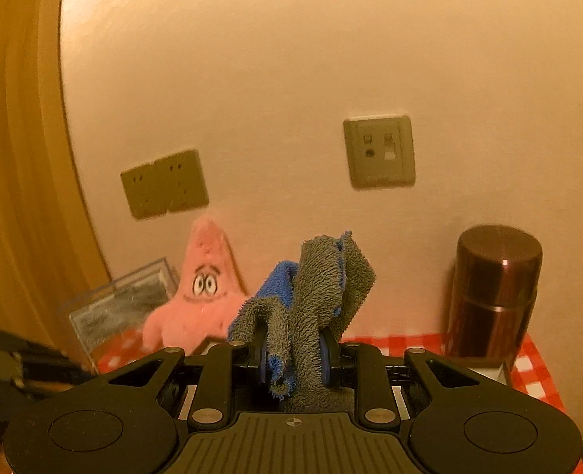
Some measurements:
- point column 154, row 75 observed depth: 386 mm
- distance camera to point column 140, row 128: 424 mm
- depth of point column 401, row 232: 385 mm
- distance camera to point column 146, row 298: 448 mm
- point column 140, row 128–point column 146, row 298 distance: 286 mm
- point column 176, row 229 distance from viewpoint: 475 mm
